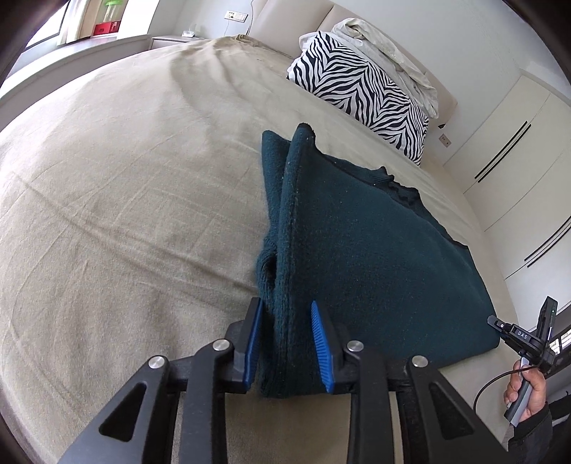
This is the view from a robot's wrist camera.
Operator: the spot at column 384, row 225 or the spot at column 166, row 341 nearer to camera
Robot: The spot at column 166, row 341, by the look of it.
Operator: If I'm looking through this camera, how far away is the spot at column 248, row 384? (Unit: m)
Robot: 0.064 m, roughly.
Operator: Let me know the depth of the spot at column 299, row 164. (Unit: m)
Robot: I'd say 0.192 m.
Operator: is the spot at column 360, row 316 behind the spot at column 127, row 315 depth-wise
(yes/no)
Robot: yes
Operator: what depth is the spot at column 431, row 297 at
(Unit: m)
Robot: I'd say 0.201 m.
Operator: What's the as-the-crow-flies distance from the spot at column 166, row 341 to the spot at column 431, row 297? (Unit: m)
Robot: It's about 0.251 m.
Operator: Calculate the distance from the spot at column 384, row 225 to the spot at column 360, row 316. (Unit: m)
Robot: Somewhere around 0.119 m.
